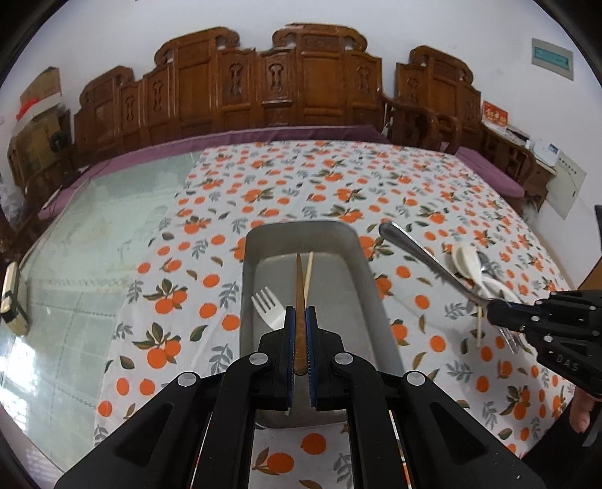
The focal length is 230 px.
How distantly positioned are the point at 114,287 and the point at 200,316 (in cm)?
16.8

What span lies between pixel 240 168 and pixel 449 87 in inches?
59.05

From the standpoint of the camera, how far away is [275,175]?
1.508ft

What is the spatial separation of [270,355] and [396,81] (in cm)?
154.8

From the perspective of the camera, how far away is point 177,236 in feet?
1.074

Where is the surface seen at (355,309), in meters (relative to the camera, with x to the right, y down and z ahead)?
(0.060, 0.059, 0.246)

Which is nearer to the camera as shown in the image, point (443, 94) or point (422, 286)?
point (422, 286)

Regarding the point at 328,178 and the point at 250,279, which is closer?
the point at 250,279

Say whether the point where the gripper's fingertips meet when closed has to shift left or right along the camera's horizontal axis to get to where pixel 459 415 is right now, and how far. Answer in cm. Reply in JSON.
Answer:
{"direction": "right", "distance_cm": 4.5}

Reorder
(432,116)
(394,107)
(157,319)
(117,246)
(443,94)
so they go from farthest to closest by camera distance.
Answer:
(443,94), (394,107), (432,116), (117,246), (157,319)

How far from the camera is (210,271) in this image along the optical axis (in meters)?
0.282

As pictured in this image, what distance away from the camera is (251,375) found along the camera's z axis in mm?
69

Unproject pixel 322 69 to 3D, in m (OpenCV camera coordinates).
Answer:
(0.118, -1.020, 0.955)

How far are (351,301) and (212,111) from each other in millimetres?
1278

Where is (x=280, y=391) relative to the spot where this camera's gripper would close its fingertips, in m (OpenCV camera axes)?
(-0.006, 0.008, -0.066)

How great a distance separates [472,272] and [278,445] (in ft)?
1.055

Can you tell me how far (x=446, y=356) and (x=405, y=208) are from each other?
27.5 centimetres

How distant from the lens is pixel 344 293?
0.260 metres

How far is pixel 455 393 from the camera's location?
169 millimetres

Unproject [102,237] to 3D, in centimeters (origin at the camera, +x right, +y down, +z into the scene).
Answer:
(-40.3, -3.8, 34.0)

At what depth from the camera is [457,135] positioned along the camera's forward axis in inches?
26.14

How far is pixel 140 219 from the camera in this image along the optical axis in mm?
371

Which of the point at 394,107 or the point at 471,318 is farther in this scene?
the point at 394,107

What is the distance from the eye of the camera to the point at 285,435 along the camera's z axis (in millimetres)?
155

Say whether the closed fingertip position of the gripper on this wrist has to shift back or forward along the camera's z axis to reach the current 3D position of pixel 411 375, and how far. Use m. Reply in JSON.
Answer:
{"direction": "back", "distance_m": 0.069}

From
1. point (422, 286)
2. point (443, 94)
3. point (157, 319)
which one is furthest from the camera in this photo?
point (443, 94)

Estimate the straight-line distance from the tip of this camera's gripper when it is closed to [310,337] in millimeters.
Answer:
37
